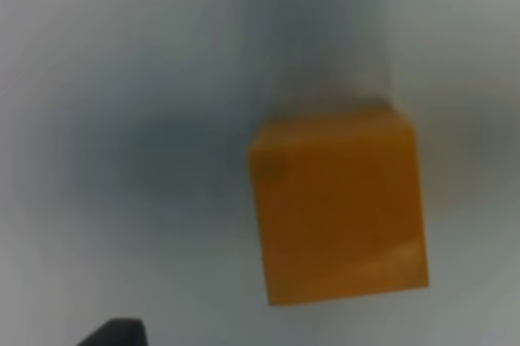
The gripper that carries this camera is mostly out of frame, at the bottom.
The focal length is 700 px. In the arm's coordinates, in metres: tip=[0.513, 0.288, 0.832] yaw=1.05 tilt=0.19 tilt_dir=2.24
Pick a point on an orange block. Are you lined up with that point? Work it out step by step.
Orange block: pixel (334, 177)
Where the gripper would land: (360, 254)
Gap right in the picture: about -0.006 m
Gap up in the picture: about 0.018 m
Picture right, in the arm's axes = (cos(yaw), sin(yaw)) = (cos(1.05), sin(1.05)) = (0.498, 0.867)
Picture up, in the arm's axes = (-sin(yaw), cos(yaw)) = (-0.867, 0.498)
Move = gap right * picture right + gap up * picture up = -0.006 * (0.498, 0.867) + 0.018 * (-0.867, 0.498) = (-0.019, 0.004) m
Target = tip + move = (0.513, 0.288) + (-0.019, 0.004) = (0.494, 0.292) m
Length of the move = sqrt((-0.019)^2 + 0.004^2) = 0.019 m
Lined up (within 0.02 m)? 0.019 < 0.02, so yes
